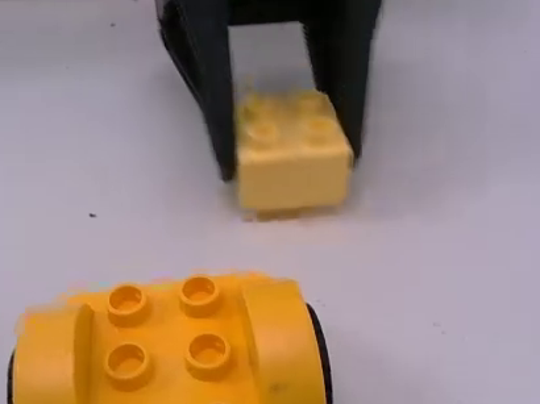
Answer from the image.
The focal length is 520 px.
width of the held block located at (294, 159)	3.3 centimeters
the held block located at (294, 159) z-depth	14.9 centimeters
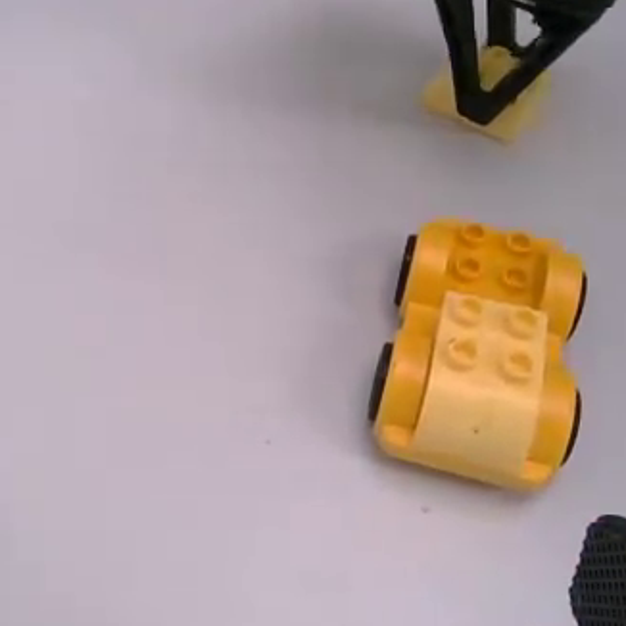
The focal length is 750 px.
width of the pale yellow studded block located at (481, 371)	3.2 centimeters
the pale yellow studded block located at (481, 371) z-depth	21.9 centimeters
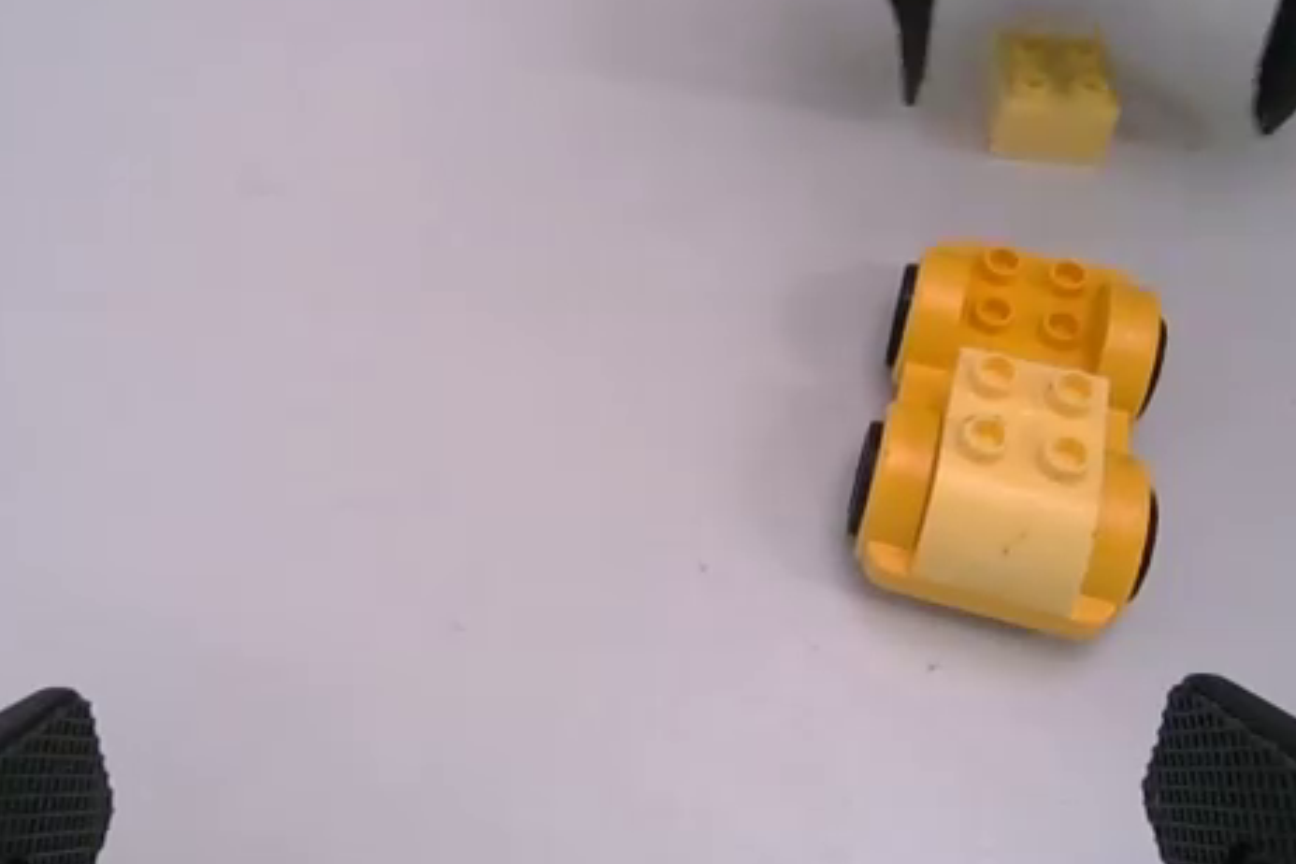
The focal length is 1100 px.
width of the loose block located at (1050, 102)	3.4 centimeters
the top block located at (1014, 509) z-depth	21.6 centimeters
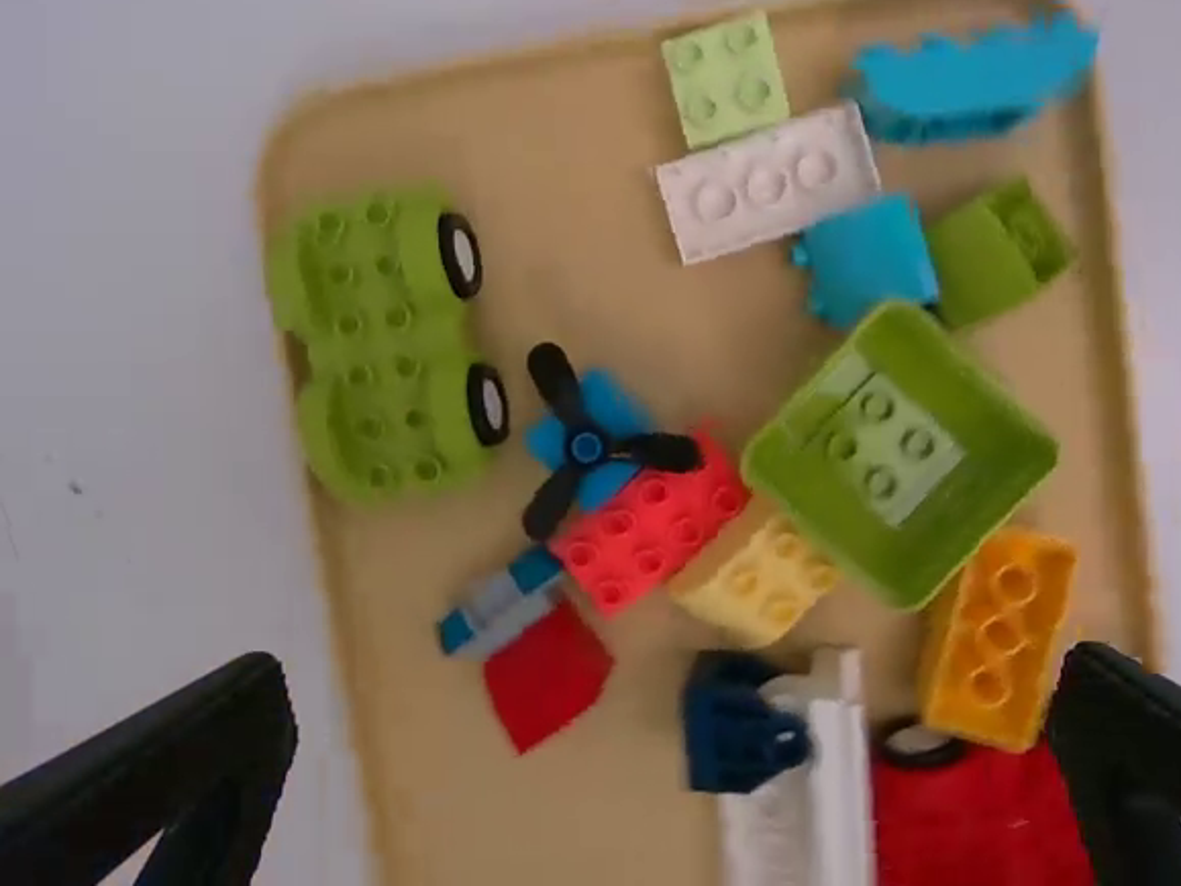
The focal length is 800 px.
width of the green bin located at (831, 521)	6.6 centimeters
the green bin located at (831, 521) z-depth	23.1 centimeters
